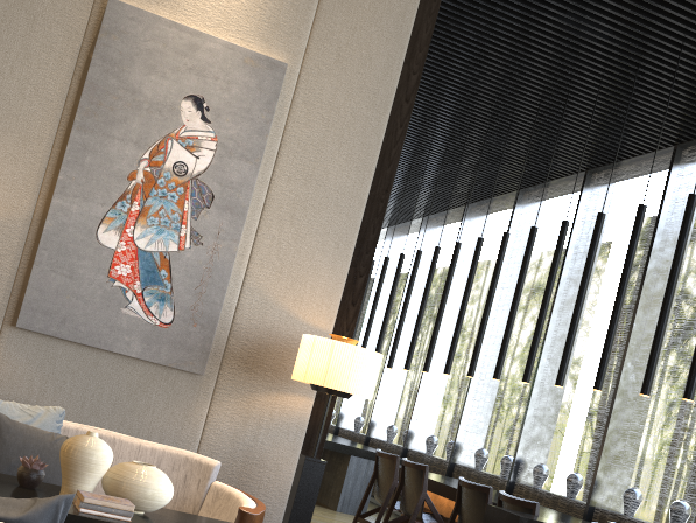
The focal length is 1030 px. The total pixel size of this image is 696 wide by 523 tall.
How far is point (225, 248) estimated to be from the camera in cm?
480

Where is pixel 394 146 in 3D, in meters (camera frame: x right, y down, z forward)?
(0.23, -0.55, 5.09)

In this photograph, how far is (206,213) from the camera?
4.78 metres

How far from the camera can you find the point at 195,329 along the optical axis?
4728 millimetres

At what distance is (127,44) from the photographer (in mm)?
4727

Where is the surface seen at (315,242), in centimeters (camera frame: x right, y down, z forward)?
(-15, -9, 496)

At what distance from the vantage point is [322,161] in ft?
16.4

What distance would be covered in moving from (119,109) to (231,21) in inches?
26.6

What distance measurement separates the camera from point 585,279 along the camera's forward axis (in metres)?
7.19

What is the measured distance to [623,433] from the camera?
8511 millimetres

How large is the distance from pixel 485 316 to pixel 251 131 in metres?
4.22

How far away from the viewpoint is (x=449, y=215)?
1377 centimetres

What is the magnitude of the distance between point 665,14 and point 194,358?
12.6 feet

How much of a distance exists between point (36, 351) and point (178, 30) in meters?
1.56

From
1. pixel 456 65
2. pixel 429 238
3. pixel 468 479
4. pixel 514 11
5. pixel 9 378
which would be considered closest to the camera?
pixel 9 378

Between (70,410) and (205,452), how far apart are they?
0.63m

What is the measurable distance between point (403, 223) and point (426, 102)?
5.81m

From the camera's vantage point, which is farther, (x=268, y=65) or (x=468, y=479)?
(x=468, y=479)

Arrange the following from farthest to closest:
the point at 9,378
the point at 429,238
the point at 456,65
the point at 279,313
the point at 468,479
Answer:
the point at 429,238
the point at 468,479
the point at 456,65
the point at 279,313
the point at 9,378

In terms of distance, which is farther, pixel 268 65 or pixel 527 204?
pixel 527 204

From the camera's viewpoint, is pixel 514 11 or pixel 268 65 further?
pixel 514 11

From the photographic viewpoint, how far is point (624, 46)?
7194 millimetres

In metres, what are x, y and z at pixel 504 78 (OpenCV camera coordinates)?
(1.26, -1.46, 8.41)
